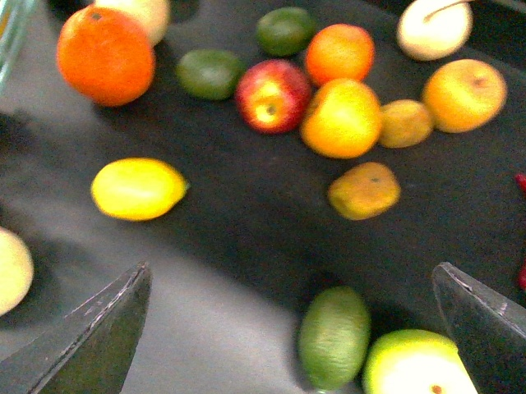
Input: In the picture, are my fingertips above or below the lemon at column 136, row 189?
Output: below
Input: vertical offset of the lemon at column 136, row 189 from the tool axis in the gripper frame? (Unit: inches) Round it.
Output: 3 in down
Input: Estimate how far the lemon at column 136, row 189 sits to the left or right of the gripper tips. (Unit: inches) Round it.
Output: 5 in left
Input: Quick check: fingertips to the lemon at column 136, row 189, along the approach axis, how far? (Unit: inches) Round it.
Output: ~7 in
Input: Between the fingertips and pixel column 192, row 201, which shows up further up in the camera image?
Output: pixel column 192, row 201
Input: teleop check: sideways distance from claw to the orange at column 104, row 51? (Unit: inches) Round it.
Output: 7 in left
